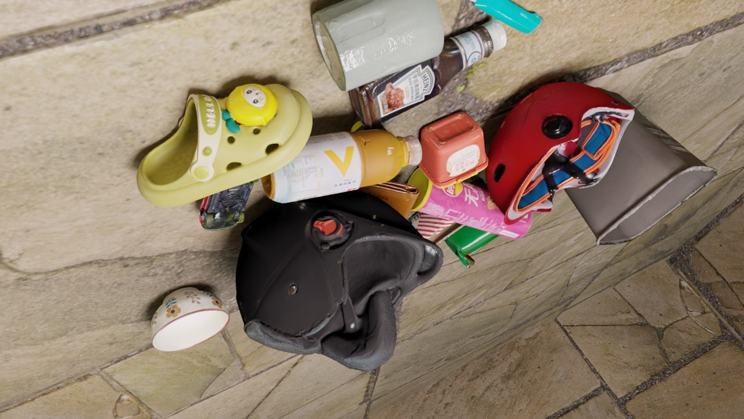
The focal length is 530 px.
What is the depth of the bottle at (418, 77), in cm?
62.5
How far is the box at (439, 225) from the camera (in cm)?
96.9
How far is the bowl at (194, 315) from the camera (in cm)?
80.0
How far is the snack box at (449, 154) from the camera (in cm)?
77.0
